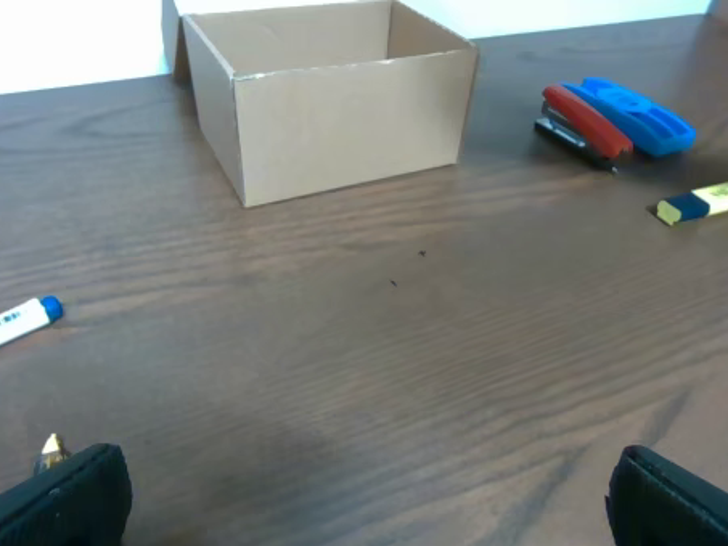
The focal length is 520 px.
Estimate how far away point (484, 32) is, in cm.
71.5
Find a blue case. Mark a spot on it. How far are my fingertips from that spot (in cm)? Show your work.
Where the fingertips would meet: pixel (359, 474), depth: about 9.5 cm
Blue case: pixel (659, 134), depth: about 48.3 cm
Forward = object depth - fingertip depth = 48.3 - 9.5 = 38.8 cm
Right of the fingertips: about 27.6 cm
Down from the fingertips: about -18.0 cm
Total distance = sqrt(forward^2 + right^2 + down^2) = sqrt(38.8^2 + 27.6^2 + (-18.0)^2) = 50.9 cm
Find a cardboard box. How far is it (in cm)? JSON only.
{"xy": [335, 81], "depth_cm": 34.9}
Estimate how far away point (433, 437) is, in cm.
26.1
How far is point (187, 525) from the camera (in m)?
0.222
